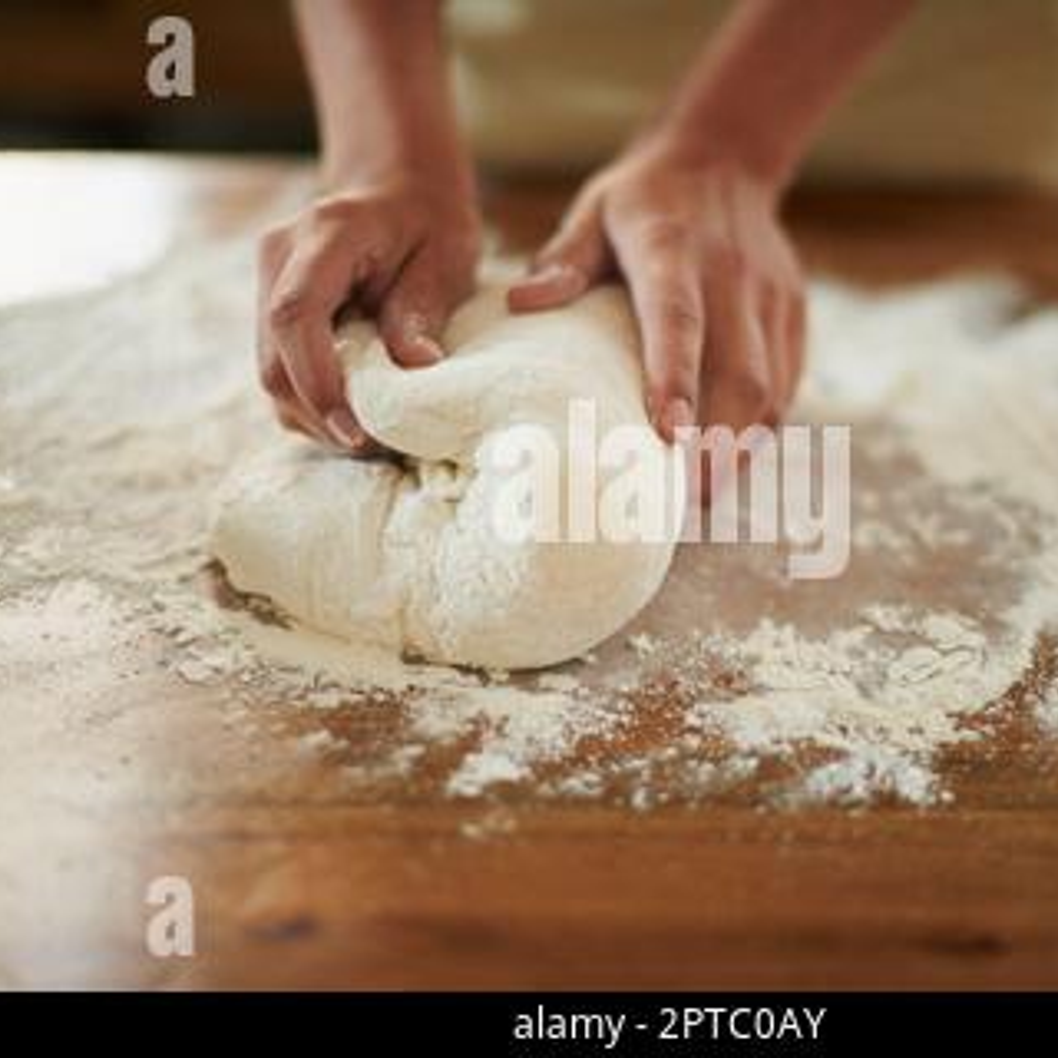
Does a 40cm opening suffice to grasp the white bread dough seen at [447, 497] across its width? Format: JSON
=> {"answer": true}
